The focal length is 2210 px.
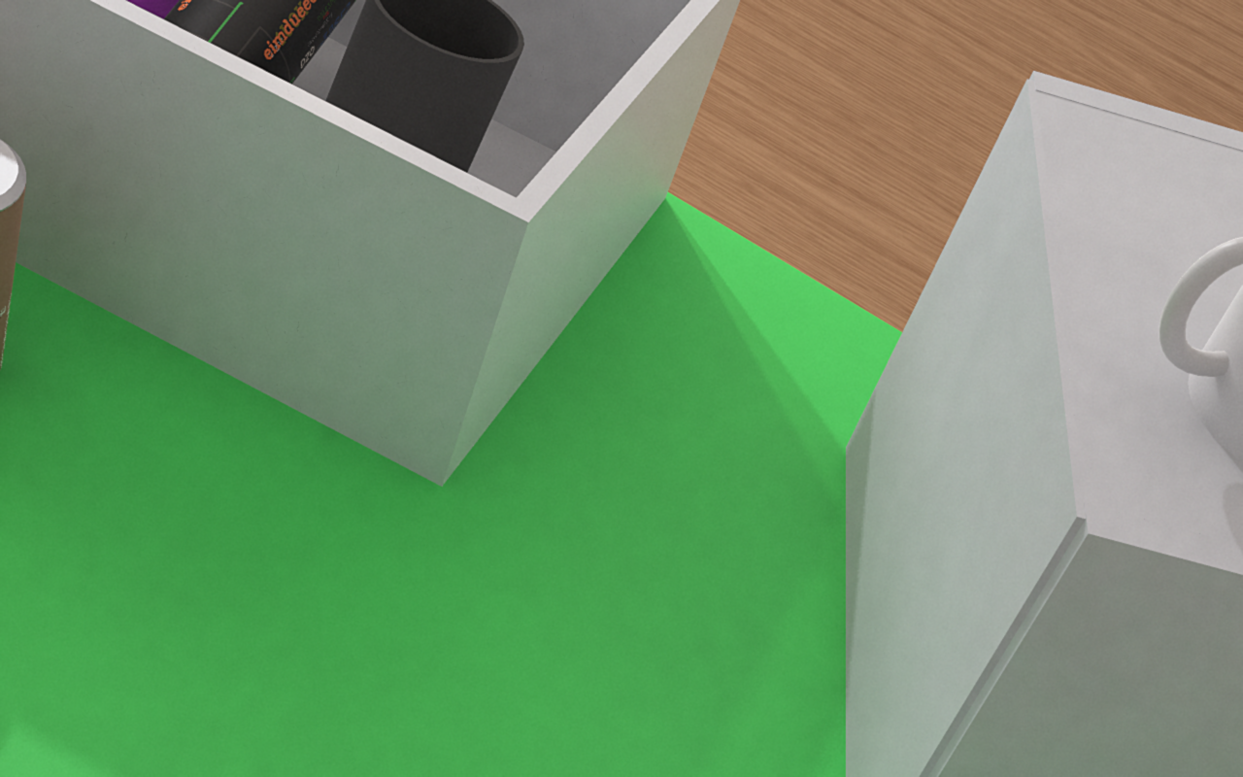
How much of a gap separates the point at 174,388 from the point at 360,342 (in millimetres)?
101

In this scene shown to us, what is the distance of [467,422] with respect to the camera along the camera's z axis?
106.5 cm

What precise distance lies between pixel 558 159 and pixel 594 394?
18.6cm

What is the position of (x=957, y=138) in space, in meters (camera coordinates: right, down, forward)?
(0.455, -0.339, 2.999)

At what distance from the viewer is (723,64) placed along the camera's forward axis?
9.739ft

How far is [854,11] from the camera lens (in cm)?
316.9

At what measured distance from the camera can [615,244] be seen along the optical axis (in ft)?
3.999

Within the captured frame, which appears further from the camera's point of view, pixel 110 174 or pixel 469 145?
pixel 469 145

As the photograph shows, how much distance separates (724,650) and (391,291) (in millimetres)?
233

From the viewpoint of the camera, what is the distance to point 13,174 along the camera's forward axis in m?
0.973

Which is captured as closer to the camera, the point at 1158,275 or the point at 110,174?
the point at 1158,275

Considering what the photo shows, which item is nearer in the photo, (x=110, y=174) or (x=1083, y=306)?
(x=1083, y=306)

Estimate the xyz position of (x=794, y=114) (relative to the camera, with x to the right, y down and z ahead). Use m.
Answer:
(0.230, -0.363, 2.929)

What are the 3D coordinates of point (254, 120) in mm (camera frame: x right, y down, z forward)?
(-166, -121, 1002)

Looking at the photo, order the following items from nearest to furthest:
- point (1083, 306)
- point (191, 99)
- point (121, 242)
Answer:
point (1083, 306) → point (191, 99) → point (121, 242)

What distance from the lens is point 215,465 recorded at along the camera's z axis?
41.34 inches

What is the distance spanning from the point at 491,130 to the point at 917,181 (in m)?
1.662

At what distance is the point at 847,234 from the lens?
2.763 meters

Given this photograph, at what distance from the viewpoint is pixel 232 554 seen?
101.3 centimetres

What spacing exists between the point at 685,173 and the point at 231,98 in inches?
70.23

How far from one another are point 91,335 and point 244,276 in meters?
0.092

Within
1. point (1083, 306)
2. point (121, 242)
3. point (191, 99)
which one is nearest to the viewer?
point (1083, 306)

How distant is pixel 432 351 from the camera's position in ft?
3.400
